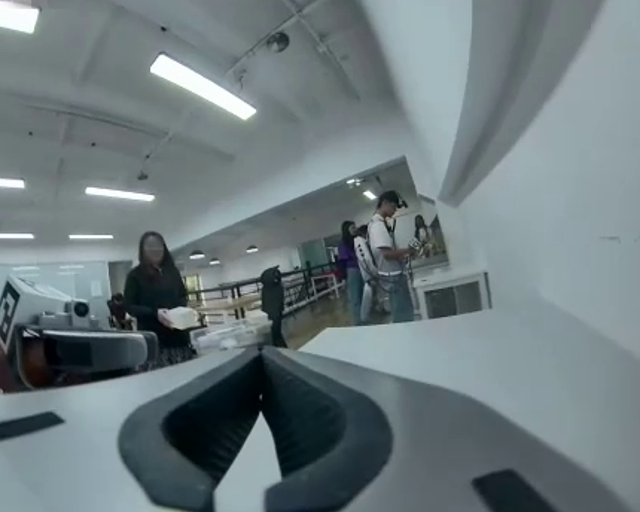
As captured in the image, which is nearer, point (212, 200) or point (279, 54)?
point (279, 54)

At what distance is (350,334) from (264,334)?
2.698 feet

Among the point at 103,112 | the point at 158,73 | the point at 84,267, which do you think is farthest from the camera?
the point at 84,267

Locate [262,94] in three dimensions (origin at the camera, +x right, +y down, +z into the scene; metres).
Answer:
(-0.658, -2.153, 2.478)

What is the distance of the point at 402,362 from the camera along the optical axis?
0.715 m

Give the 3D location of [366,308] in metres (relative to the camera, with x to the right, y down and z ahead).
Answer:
(0.490, 0.541, 2.361)

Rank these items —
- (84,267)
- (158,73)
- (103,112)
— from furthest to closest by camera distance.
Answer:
(84,267), (103,112), (158,73)

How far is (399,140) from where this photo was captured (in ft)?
9.022

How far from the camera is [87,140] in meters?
2.032

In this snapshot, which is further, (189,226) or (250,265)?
(250,265)

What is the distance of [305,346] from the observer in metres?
1.005

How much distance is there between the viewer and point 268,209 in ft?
12.065

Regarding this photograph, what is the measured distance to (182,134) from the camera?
9.259 ft

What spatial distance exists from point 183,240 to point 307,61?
449.3 cm

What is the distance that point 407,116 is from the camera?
2.352m

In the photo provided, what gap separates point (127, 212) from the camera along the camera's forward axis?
4319 millimetres

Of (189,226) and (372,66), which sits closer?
(372,66)

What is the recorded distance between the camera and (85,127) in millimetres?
1787

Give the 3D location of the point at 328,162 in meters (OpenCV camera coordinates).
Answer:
(0.160, -1.360, 3.190)

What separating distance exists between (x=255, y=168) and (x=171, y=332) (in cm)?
318.9

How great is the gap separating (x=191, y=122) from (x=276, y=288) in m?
2.878

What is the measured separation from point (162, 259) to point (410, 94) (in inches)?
93.83

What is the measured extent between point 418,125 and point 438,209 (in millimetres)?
1111
